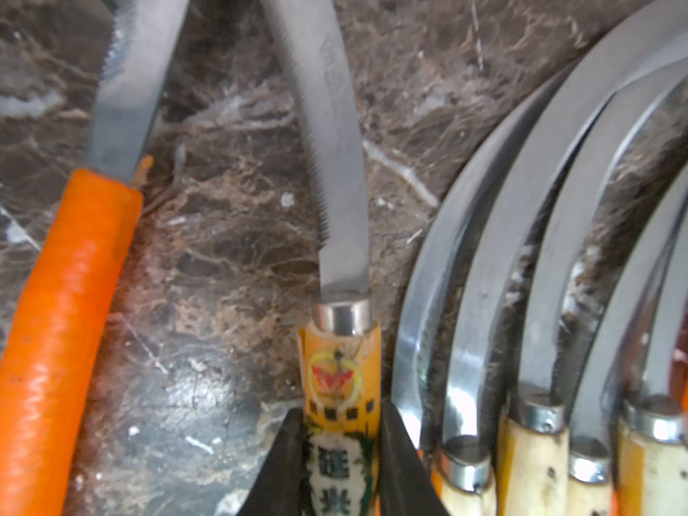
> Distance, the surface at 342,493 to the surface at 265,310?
~5.0cm
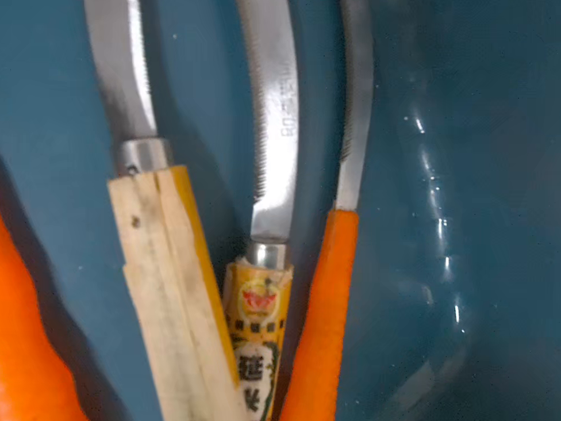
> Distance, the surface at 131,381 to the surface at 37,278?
~4.2cm
